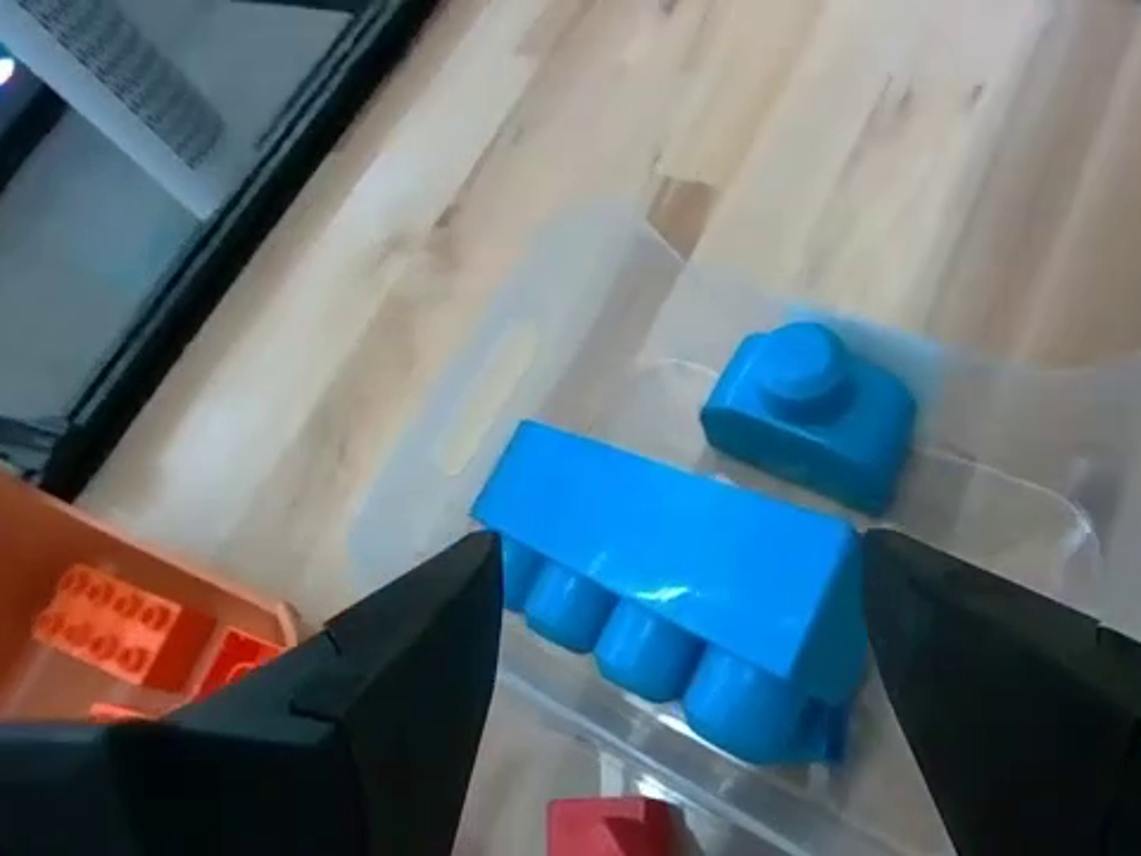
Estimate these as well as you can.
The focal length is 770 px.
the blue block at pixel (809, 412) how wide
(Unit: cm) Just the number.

6.1

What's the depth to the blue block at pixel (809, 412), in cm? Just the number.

22.7

